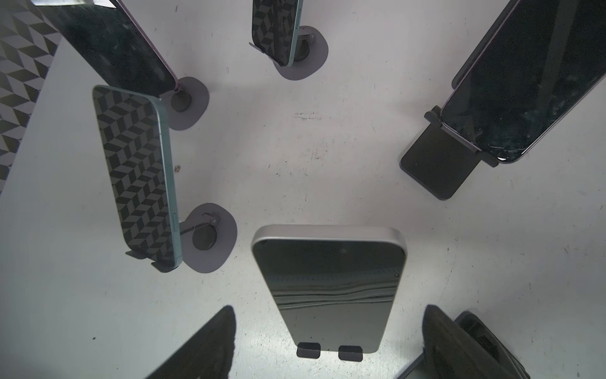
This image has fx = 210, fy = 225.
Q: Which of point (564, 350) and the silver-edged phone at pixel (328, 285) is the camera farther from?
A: point (564, 350)
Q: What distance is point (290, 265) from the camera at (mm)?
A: 101
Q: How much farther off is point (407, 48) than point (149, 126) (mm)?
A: 131
